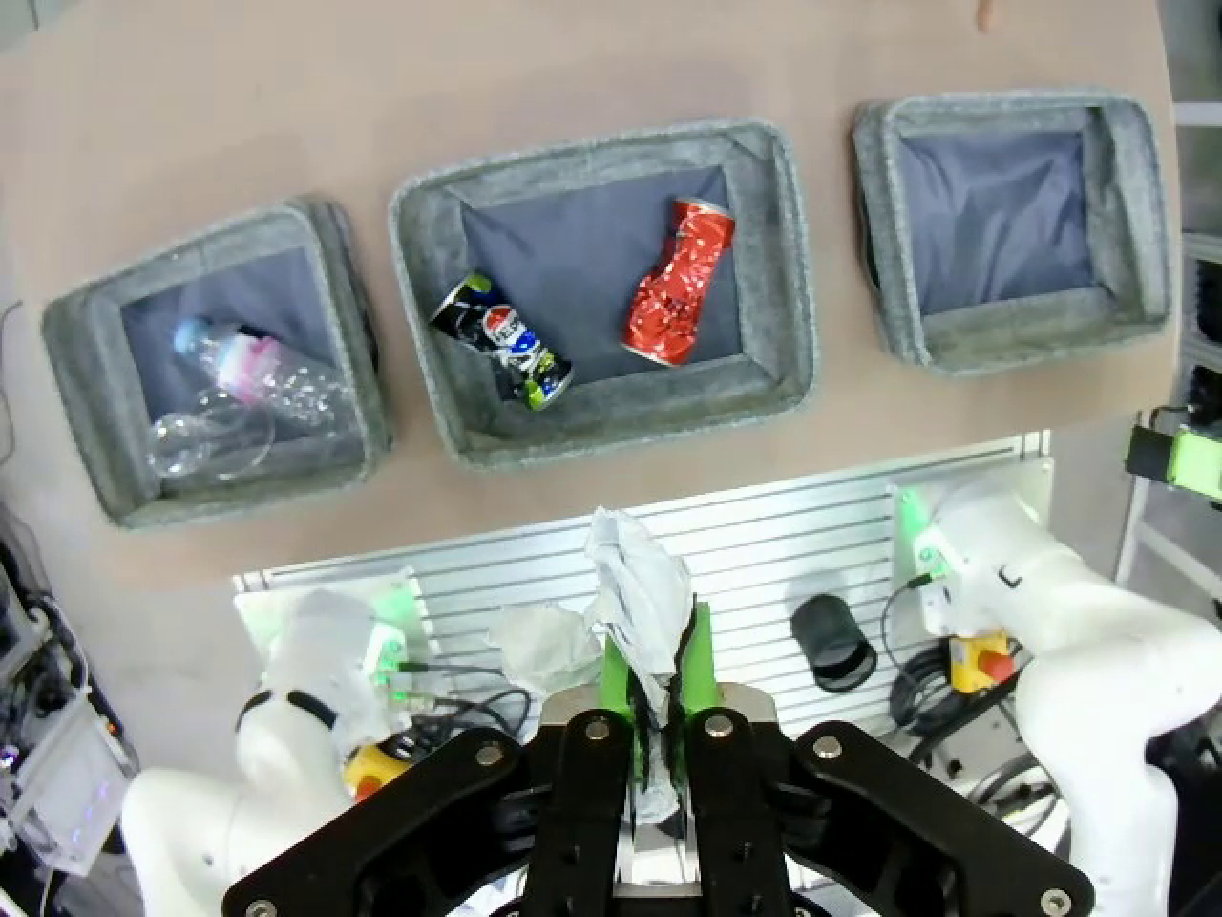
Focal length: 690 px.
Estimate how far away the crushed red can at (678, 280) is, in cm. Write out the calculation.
Real size ≈ 12.2 cm
Endpoints: (651, 357), (706, 203)
Apparent size = √((706 − 651)² + (357 − 203)²) = 164 px
Distance = focal length × real size ÷ apparent size = 690 × 12.2 ÷ 164 = 51.3 cm
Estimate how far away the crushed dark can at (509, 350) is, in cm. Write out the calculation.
Real size ≈ 11.2 cm
Endpoints: (451, 291), (556, 397)
Apparent size = √((556 − 451)² + (397 − 291)²) = 149 px
Distance = focal length × real size ÷ apparent size = 690 × 11.2 ÷ 149 = 51.9 cm
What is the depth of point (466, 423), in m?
0.54
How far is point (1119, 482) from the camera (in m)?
1.60
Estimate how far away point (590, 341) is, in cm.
55.3
